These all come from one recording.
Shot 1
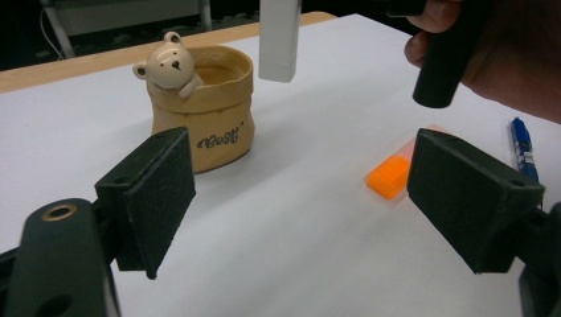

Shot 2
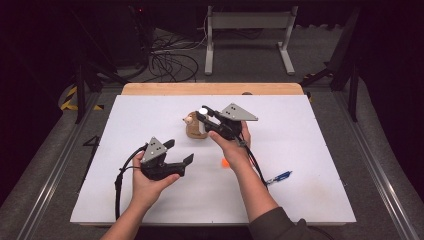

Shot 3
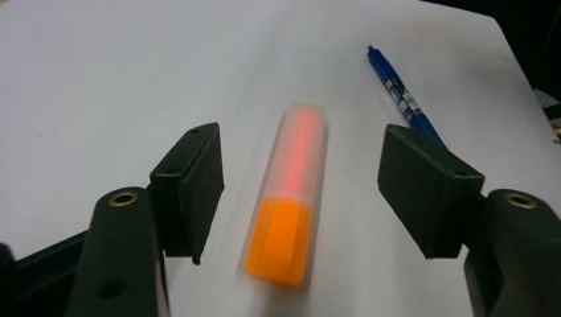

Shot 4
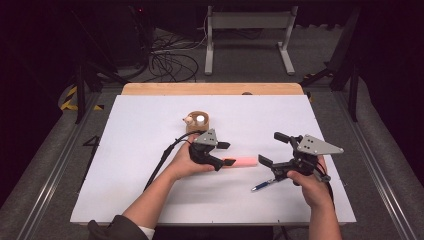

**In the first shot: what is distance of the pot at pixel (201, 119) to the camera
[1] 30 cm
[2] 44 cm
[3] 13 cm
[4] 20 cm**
[4] 20 cm

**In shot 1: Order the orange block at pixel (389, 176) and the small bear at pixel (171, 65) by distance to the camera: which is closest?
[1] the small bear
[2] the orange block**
[1] the small bear

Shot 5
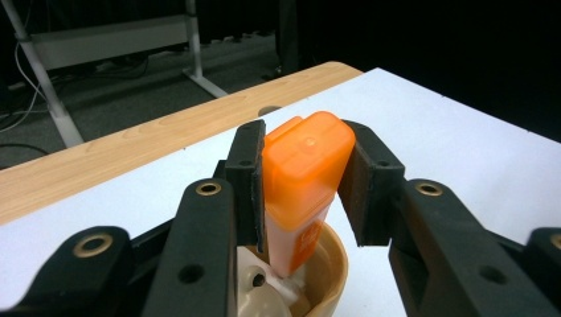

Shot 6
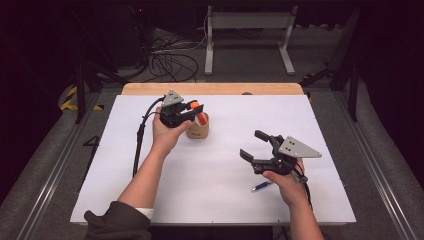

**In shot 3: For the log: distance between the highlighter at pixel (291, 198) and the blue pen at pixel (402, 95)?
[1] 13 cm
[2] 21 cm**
[1] 13 cm

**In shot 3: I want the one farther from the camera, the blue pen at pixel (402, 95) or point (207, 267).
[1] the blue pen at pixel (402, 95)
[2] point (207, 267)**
[1] the blue pen at pixel (402, 95)

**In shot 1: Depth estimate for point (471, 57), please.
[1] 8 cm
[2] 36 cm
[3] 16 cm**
[3] 16 cm

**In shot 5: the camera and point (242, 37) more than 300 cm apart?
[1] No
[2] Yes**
[1] No

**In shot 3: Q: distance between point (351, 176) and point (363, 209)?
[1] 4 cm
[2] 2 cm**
[2] 2 cm

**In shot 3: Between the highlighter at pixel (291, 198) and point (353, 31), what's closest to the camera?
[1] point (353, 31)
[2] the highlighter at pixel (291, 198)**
[2] the highlighter at pixel (291, 198)

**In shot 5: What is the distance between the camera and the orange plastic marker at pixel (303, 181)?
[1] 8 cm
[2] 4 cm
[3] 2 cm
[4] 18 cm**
[1] 8 cm

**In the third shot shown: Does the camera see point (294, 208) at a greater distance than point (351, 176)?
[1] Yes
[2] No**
[2] No

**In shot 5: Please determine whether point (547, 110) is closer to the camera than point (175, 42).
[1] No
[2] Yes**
[2] Yes

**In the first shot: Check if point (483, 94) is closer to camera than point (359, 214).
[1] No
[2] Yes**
[2] Yes

